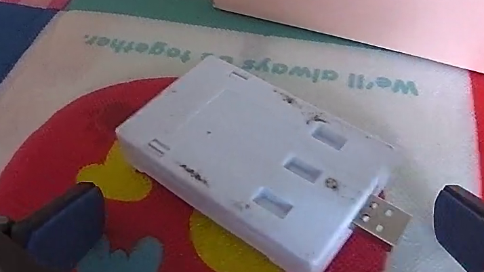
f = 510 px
Q1. Considering only width, is the white USB hub at [253, 165] too wide to pass between fingers opened to 4.1 in?
A1. no

Q2. Given the white USB hub at [253, 165], is the open pink box at [436, 4] down or up from it in the picture?
A2. up

Q3. Relative to the open pink box at [436, 4], which way is the white USB hub at [253, 165] in the photo: right or left?
A3. left

